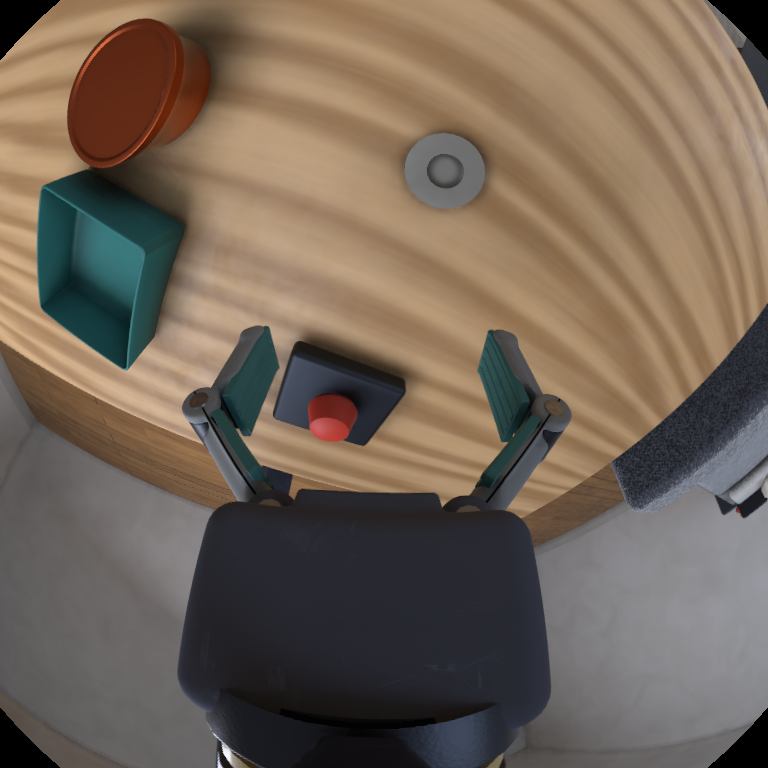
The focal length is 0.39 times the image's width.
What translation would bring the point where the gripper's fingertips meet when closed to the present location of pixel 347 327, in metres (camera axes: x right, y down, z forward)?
(-0.028, -0.031, 0.115)

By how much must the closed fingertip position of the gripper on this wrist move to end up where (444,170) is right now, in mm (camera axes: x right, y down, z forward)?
(42, -122, 25)

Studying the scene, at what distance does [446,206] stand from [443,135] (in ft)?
0.160

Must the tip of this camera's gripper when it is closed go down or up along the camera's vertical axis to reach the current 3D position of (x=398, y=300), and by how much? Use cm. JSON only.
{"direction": "up", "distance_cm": 4.9}

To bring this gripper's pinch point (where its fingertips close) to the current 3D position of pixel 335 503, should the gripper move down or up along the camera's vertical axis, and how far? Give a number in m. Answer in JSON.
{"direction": "down", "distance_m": 0.042}

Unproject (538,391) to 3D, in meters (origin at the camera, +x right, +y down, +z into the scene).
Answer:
(0.055, 0.003, 0.099)

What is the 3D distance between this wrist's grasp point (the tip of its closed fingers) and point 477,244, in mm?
126

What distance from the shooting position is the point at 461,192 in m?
0.164

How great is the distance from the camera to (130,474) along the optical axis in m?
2.190

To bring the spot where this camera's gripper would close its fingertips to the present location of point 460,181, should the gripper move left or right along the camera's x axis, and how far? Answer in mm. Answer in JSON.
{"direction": "right", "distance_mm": 52}

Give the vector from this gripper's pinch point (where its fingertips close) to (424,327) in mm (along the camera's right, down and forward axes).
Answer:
(37, -30, 113)

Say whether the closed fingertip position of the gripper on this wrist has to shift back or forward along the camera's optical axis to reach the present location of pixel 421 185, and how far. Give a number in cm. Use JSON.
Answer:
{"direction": "forward", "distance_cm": 2.7}

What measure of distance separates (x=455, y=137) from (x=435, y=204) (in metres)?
0.048

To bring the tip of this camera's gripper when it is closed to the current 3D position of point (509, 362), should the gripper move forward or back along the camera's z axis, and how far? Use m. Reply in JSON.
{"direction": "back", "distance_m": 0.026}

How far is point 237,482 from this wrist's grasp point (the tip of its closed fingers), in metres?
0.083

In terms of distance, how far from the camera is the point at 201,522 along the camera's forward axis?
91.57 inches

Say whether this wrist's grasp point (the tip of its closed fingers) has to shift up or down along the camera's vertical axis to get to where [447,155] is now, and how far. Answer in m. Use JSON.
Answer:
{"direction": "up", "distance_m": 0.130}

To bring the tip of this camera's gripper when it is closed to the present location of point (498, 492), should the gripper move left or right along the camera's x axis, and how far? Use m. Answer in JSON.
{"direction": "right", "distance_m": 0.035}

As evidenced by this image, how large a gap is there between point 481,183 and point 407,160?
50mm

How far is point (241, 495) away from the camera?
7.7cm
